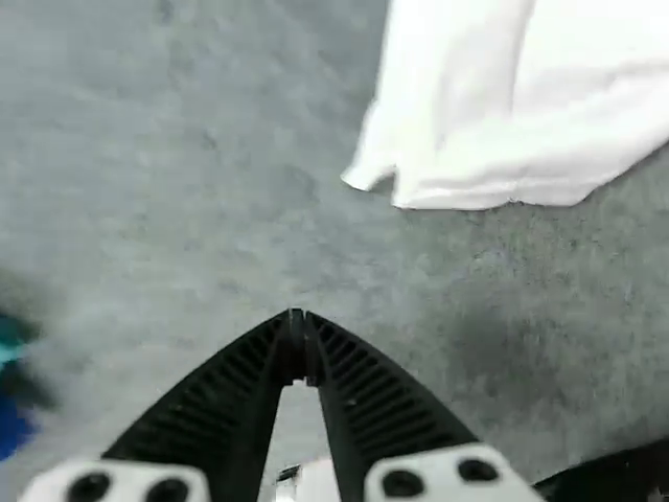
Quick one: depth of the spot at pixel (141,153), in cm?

about 21.7 cm

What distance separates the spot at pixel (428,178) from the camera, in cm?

about 20.8 cm

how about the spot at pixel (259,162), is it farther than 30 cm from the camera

no

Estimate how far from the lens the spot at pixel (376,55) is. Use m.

about 0.206 m

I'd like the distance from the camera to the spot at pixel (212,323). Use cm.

about 23.1 cm

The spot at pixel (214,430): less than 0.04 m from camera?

no

